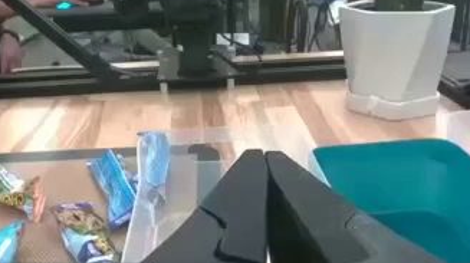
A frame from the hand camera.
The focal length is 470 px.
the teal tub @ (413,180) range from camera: 40.6 centimeters
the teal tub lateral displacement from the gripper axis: 16.0 centimeters right
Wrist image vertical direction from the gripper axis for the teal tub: down
